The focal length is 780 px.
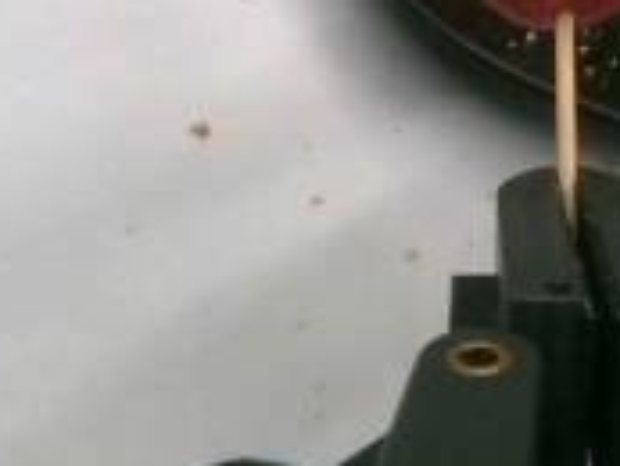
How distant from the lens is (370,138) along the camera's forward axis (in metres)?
0.18

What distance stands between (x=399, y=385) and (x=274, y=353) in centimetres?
2.4

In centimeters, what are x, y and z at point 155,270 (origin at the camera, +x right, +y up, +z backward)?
(-2.9, -0.7, -16.1)

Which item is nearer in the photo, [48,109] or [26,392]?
[26,392]

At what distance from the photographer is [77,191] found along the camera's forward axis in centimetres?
17.2

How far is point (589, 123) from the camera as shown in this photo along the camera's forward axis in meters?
0.18

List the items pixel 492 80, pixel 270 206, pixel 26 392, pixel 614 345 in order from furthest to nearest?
1. pixel 492 80
2. pixel 270 206
3. pixel 26 392
4. pixel 614 345

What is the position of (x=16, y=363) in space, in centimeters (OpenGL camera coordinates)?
(-4.9, -2.2, -15.0)

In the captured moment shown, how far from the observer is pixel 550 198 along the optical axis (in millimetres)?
96

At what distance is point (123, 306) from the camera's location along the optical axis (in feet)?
0.51

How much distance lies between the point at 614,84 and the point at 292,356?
9.5 cm

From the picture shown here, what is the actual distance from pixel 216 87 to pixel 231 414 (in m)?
0.08

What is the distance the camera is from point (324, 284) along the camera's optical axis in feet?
0.52

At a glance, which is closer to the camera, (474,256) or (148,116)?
(474,256)

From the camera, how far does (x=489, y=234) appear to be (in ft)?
0.55

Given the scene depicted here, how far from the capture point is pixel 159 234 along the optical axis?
0.17 m

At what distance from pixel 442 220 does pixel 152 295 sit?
60mm
